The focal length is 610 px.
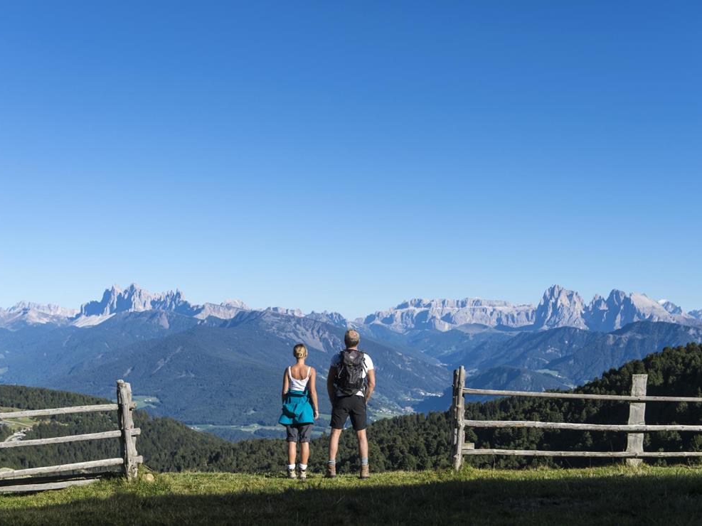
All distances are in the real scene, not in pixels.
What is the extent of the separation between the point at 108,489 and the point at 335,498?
5.23 metres

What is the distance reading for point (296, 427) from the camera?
12.5 metres

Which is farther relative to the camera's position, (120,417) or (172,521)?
(120,417)

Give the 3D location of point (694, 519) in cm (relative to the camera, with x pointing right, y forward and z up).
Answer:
(454, 806, -341)

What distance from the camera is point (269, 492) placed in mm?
10962

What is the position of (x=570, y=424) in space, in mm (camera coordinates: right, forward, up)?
(5452, 15200, -4043)

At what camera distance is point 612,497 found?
975cm

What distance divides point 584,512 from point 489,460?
69.0 m

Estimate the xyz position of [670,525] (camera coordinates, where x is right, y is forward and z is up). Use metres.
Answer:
(4.08, 7.79, -3.36)

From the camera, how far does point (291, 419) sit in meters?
12.4

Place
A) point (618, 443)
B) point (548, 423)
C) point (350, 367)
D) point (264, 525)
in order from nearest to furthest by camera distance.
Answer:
point (264, 525) < point (350, 367) < point (548, 423) < point (618, 443)

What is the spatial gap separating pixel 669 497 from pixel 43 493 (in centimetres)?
1191

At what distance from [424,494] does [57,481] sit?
800 cm

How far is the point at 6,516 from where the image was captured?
9.68 m

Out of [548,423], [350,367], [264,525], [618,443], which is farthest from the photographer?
[618,443]

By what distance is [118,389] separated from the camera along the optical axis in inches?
513

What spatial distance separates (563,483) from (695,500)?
2.45 metres

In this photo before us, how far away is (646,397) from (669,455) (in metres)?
1.52

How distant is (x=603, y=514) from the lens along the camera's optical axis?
8747 mm

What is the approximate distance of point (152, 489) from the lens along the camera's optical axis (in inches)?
471

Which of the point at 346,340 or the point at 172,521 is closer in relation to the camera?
the point at 172,521

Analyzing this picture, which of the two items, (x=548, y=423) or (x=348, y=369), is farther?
(x=548, y=423)

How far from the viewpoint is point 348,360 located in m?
11.9
